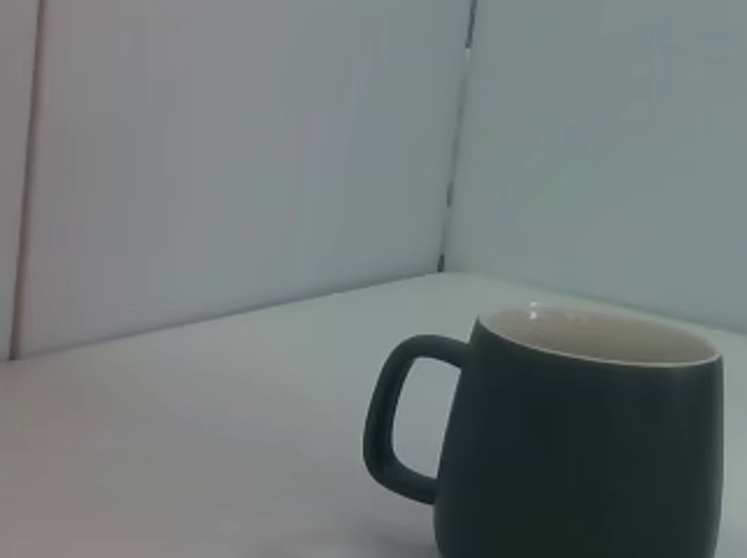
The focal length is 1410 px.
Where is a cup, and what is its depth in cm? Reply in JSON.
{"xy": [571, 491], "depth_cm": 43.2}
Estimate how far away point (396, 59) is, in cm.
90.2
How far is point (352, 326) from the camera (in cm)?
80.7
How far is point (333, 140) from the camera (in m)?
0.854
